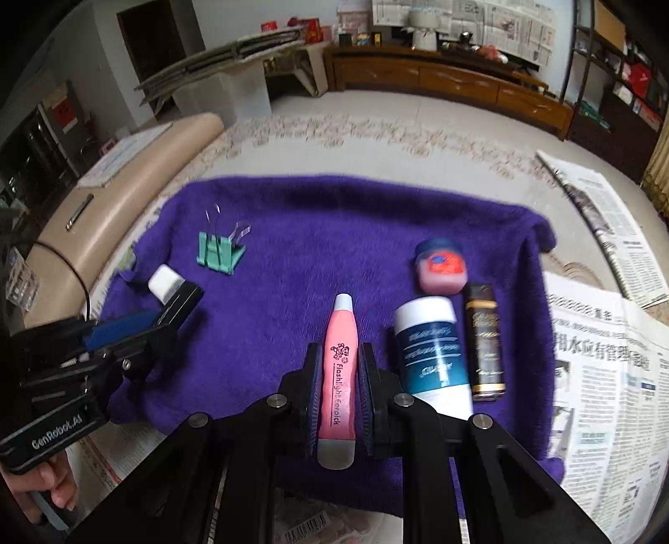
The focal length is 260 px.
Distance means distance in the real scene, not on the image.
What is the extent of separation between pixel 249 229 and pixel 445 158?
0.23 metres

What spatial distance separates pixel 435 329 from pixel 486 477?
8.3 cm

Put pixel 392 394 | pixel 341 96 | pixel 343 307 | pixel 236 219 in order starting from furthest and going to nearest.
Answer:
pixel 341 96, pixel 236 219, pixel 343 307, pixel 392 394

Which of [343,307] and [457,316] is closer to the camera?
[343,307]

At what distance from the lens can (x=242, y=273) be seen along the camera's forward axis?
7.54 inches

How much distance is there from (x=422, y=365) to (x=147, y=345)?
143 mm

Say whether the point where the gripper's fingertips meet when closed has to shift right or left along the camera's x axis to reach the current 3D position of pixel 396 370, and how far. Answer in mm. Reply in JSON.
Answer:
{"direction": "right", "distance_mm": 32}

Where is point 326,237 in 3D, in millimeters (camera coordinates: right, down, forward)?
(-10, -39, 201)

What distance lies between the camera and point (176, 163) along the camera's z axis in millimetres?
311

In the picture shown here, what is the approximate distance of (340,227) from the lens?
0.20 meters

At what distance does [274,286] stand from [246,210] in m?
0.09

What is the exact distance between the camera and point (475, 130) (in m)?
1.09

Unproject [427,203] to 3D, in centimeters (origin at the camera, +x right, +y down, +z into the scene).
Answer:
(6.7, -6.3, 18.0)

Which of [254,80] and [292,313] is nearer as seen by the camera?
[292,313]

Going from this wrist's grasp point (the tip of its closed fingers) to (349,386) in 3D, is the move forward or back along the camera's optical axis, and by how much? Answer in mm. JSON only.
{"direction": "back", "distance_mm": 25}

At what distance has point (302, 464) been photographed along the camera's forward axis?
0.389 ft

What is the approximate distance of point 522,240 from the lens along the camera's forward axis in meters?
0.15

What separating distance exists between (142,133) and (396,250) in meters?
0.63

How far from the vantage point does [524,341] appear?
0.429 feet

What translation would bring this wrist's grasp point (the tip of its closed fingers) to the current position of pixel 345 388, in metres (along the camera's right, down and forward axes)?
(0.001, 0.007, -0.025)

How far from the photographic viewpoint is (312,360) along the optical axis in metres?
0.10

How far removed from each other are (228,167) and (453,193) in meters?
0.28

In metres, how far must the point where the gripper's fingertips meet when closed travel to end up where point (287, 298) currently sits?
0.07

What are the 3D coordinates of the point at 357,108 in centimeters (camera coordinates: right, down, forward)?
(11.0, -107.3, 129.1)

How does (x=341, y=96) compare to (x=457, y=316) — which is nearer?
(x=457, y=316)

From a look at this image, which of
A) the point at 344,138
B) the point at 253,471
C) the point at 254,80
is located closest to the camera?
the point at 253,471

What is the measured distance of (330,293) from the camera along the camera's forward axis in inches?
6.85
